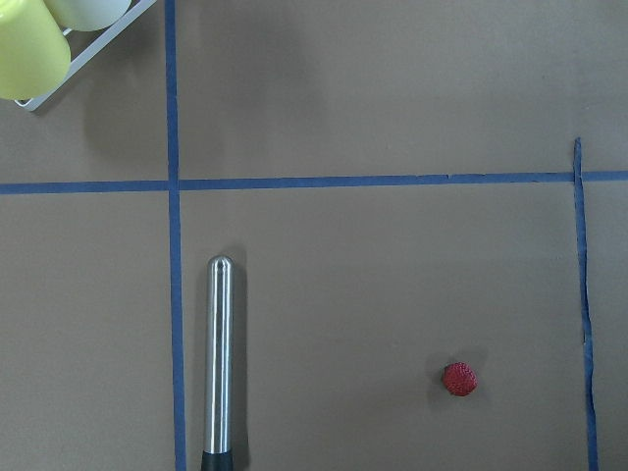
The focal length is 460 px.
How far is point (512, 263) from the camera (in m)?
0.451
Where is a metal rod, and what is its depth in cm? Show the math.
Location: (221, 267)
Opposite edges: (206, 354), (230, 355)
Apparent size = √((230 − 206)² + (355 − 354)²) = 24 px
Actual size ≈ 2.2 cm
Distance from the camera = focal length × actual size ÷ apparent size = 460 × 2.2 ÷ 24 = 42.2 cm
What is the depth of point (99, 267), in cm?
41.9
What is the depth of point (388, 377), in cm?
43.6
